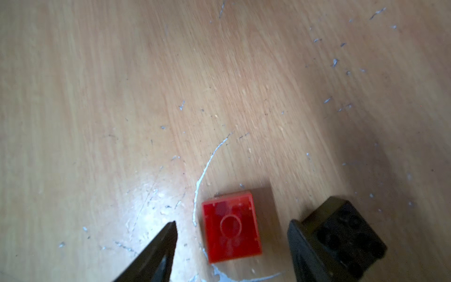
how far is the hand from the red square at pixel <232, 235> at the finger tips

4 mm

